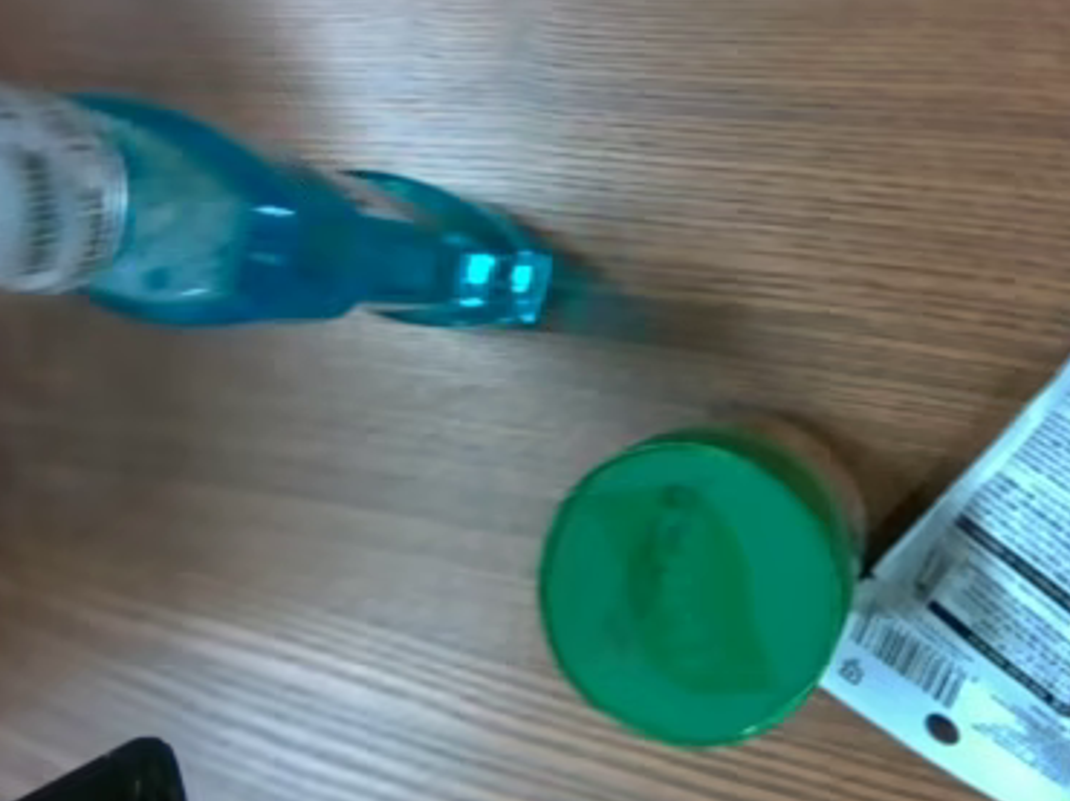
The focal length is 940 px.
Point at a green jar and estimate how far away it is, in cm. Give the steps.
Pixel: (707, 536)
Edge pixels: (702, 429), (702, 744)
Size in pixels = 744 - 429 = 315 px
Physical size ~ 6.6 cm
Depth = focal length * physical size / size in pixels = 940 * 6.6 / 315 = 19.7 cm
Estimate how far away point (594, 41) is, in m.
0.27
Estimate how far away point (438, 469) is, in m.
0.30
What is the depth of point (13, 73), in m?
0.34
